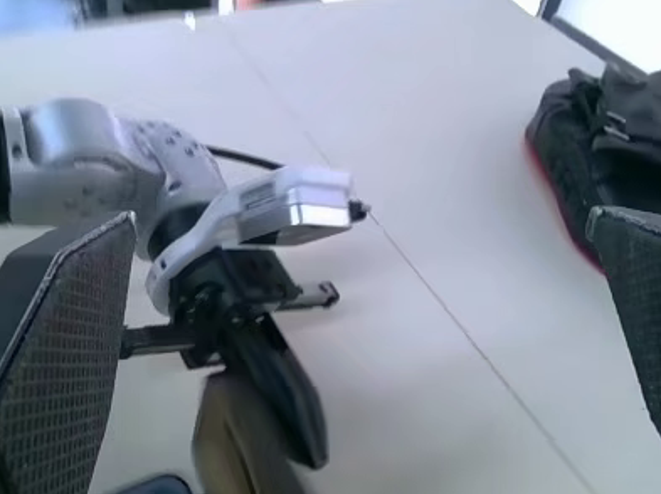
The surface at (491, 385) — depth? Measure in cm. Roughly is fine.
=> 44 centimeters
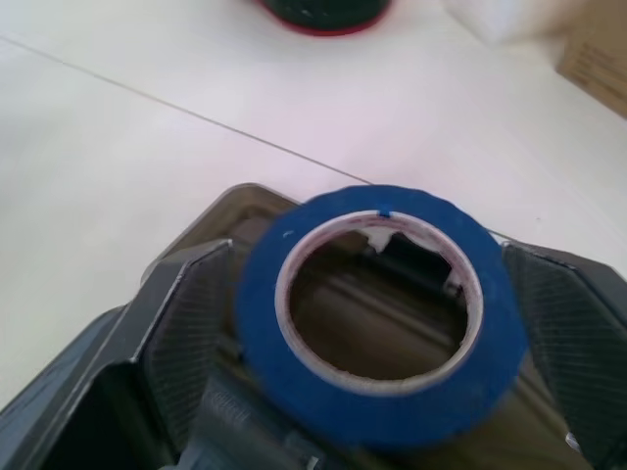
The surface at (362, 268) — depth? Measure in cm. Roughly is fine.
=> 19 centimeters
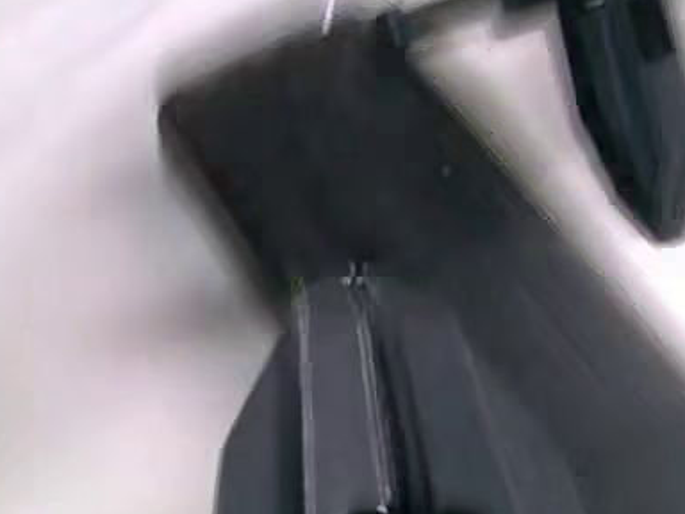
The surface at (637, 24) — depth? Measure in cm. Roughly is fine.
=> 16 centimeters
